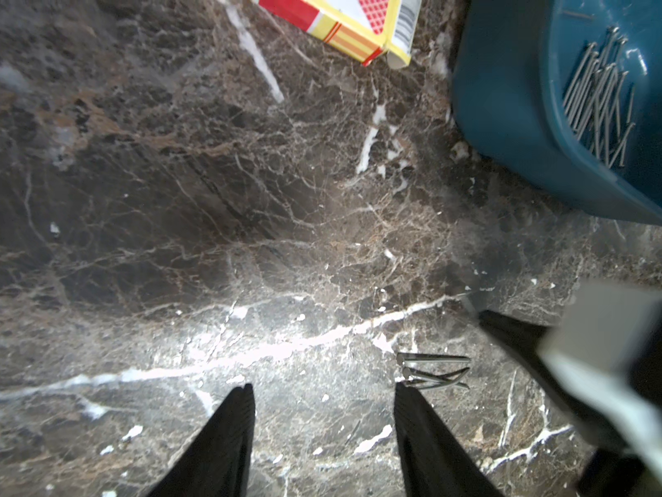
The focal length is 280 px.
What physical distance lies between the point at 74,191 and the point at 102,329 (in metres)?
0.055

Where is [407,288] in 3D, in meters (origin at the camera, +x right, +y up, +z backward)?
(0.051, -0.025, -0.187)

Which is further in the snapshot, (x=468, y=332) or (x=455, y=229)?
(x=468, y=332)

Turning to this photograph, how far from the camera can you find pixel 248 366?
0.149 metres

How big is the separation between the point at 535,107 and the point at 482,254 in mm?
110

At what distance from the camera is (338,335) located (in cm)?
17.0

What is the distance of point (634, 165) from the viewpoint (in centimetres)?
25.1

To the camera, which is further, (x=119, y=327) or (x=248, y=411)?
(x=119, y=327)

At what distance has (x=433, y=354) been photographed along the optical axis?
20.6 centimetres

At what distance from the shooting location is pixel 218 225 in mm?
132

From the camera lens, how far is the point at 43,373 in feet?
0.371

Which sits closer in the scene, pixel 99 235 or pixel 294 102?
pixel 99 235

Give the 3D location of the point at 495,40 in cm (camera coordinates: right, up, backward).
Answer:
(8.1, 9.6, -13.7)

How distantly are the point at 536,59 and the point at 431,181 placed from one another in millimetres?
76

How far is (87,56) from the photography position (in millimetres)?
103

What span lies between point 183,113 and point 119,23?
0.035 m

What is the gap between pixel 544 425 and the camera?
0.288 meters
